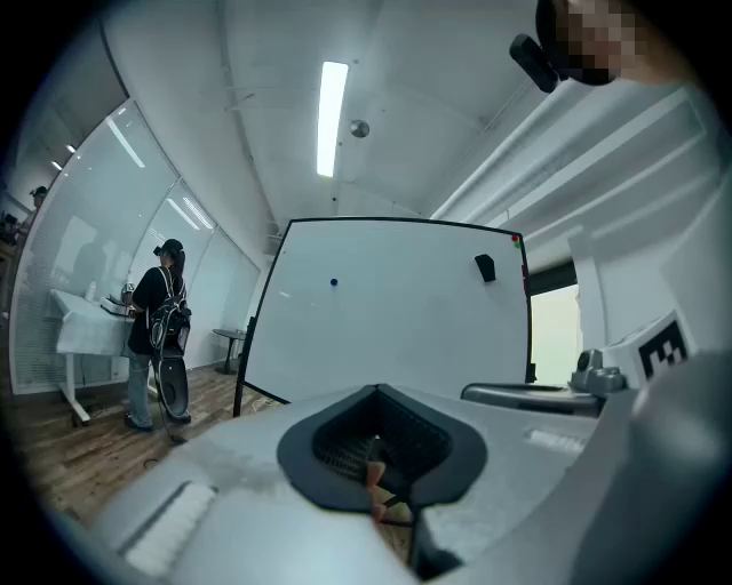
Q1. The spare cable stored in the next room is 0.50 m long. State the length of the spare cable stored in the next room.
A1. 0.50 m

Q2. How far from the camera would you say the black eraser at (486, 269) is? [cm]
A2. Estimated at 60.4 centimeters.

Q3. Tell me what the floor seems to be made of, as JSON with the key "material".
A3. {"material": "wood"}

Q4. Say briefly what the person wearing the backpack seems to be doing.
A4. Working at a table

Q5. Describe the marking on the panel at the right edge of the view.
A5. It has a black and white square pattern, like a printed fiducial tag.

